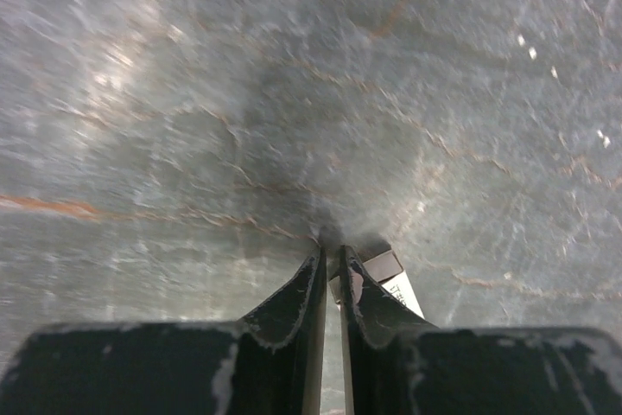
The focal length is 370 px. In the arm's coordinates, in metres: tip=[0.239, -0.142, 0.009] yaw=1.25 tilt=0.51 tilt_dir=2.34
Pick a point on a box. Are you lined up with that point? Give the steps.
Box: at (384, 268)
Where the gripper would land: (329, 252)
Error right in the picture ~ 0.023 m
Error up in the picture ~ -0.009 m
Picture right, in the arm's axes = (cos(yaw), sin(yaw)) = (cos(1.25), sin(1.25)) = (0.315, 0.949)
Picture up, in the arm's axes = (-sin(yaw), cos(yaw)) = (-0.949, 0.315)
Move = error right * picture right + error up * picture up = 0.023 * (0.315, 0.949) + (-0.009) * (-0.949, 0.315) = (0.016, 0.019) m
Goal = tip + move = (0.239, -0.142) + (0.016, 0.019) = (0.255, -0.123) m
Distance to move = sqrt(0.016**2 + 0.019**2) = 0.025 m
Lined up (within 0.02 m)? 0.025 >= 0.02, so no
